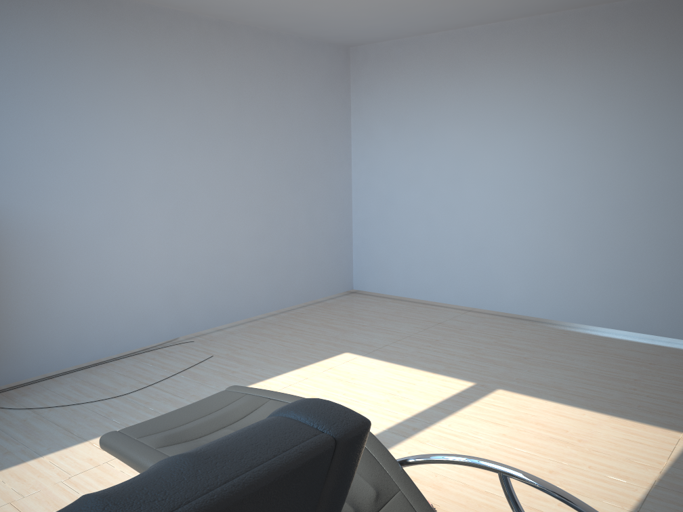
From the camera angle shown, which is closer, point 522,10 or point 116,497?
point 116,497

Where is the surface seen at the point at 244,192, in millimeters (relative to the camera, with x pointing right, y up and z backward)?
(-961, 631, -5985)

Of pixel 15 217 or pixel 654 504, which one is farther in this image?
pixel 15 217

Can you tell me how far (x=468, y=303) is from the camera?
6.48 meters

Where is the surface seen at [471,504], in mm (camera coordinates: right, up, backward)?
(611, -1172, -2827)

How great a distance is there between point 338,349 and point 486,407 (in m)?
1.61

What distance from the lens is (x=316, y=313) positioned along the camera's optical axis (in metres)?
6.46

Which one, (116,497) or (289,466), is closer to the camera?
(116,497)

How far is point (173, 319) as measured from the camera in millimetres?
5461

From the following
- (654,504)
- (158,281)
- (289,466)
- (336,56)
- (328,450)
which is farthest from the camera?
(336,56)

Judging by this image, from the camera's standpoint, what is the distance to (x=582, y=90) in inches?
215

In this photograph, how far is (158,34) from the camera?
5098 mm

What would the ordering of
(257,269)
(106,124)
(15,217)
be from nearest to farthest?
(15,217)
(106,124)
(257,269)

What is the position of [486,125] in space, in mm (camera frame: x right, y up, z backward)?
(1472, 1321, -6084)

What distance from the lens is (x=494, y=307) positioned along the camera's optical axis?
6287 millimetres

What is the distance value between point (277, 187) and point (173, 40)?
1.78m

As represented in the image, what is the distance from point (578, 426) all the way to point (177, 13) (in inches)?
178

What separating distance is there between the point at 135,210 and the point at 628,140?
4307mm

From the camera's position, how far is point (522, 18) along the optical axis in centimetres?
572

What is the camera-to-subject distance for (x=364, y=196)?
7187mm

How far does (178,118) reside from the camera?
17.5 feet

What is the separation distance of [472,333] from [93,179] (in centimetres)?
357

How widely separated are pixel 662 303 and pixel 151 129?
4.68m
